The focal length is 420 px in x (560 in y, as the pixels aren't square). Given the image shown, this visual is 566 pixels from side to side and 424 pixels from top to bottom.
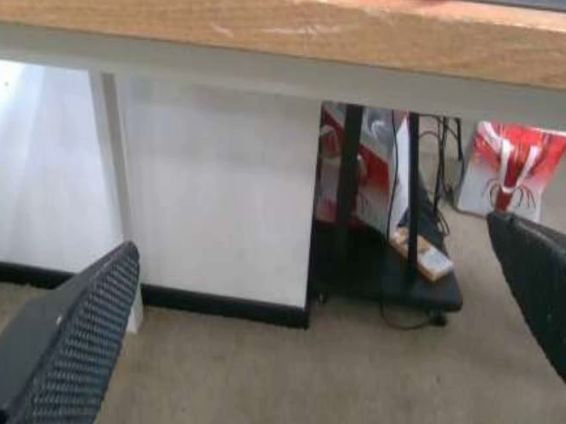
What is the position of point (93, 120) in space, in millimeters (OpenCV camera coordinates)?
(-424, -153, 935)

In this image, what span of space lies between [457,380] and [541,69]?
3.141 ft

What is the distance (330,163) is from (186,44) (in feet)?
3.186

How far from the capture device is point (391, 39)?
190 mm

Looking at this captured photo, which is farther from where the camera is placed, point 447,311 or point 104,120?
point 447,311

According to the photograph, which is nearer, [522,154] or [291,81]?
[291,81]

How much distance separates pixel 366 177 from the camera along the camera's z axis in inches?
45.46

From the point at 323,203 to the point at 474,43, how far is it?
3.584ft

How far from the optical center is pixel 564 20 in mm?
194

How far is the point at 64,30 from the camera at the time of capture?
8.63 inches

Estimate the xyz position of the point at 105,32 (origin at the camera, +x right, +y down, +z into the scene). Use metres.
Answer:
(-0.085, -0.065, 0.200)

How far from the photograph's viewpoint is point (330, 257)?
1194 mm

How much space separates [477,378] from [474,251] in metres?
0.467

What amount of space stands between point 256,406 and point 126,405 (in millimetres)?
280

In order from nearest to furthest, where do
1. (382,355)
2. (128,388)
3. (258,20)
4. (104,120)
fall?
1. (258,20)
2. (104,120)
3. (128,388)
4. (382,355)

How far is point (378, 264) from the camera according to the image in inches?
46.83

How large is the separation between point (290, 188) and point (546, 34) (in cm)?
78.1

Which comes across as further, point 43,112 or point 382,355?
point 382,355

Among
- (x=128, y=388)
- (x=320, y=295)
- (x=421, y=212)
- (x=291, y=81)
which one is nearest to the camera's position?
(x=291, y=81)

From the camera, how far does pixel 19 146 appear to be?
3.191 ft

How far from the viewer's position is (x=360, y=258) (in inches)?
47.28

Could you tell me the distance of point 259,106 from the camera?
2.927 ft

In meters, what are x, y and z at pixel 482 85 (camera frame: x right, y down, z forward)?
(0.097, -0.046, 0.204)
